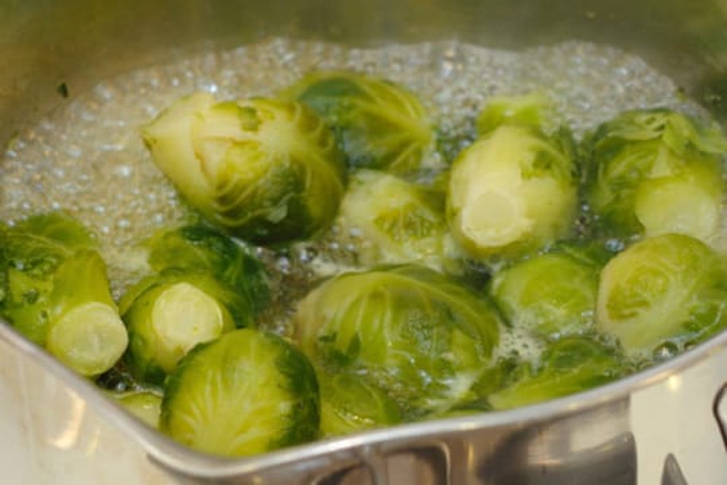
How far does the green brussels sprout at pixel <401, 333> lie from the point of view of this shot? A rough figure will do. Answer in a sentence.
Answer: Along the camera's viewing axis, the green brussels sprout at pixel <401, 333> is 12 inches out.
